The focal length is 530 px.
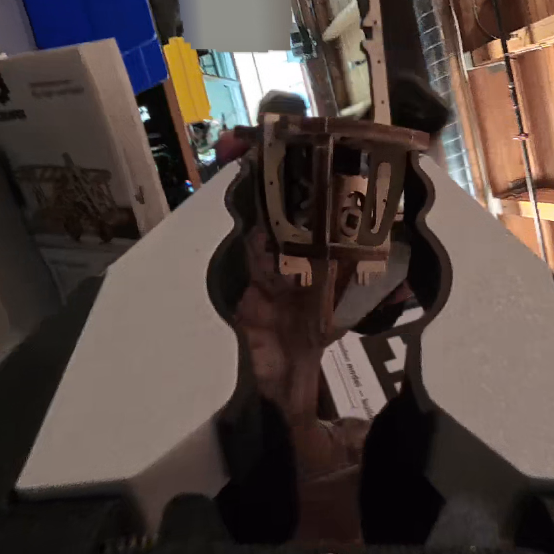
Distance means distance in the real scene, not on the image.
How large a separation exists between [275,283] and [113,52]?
145mm

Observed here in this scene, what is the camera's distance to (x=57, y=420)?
76 mm

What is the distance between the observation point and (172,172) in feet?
6.393

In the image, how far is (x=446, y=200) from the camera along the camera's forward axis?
0.111m

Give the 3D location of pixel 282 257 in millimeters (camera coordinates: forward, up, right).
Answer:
(137, 6, 2)

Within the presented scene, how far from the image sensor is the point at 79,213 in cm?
31.0

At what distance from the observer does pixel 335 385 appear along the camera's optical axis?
2.433 feet

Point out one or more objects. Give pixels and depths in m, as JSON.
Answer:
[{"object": "strip", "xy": [371, 2], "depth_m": 0.145}, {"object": "model", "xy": [334, 196], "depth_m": 0.132}]

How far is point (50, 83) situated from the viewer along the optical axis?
0.272m

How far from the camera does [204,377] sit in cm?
7.9

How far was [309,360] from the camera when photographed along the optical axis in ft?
0.978

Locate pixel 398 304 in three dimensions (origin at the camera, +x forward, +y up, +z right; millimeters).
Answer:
(274, -12, 65)
